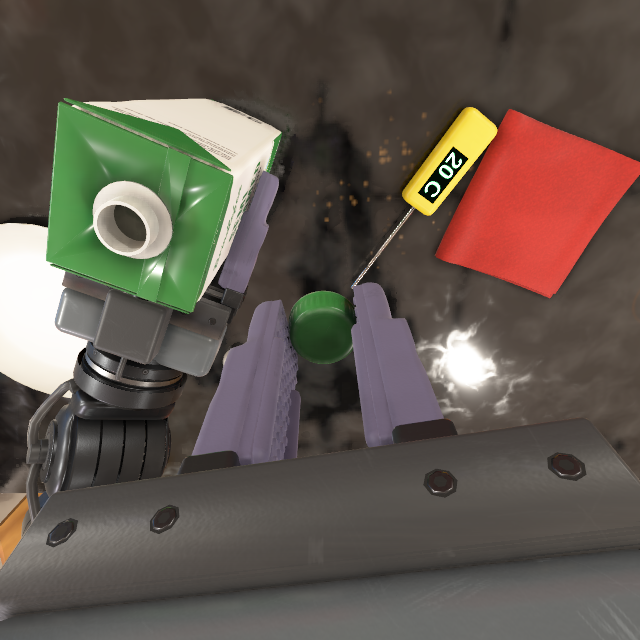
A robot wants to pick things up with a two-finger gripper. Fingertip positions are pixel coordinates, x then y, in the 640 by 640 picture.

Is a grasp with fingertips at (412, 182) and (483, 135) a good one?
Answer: No

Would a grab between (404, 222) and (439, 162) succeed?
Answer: No

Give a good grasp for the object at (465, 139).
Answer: [[382, 184], [476, 185]]

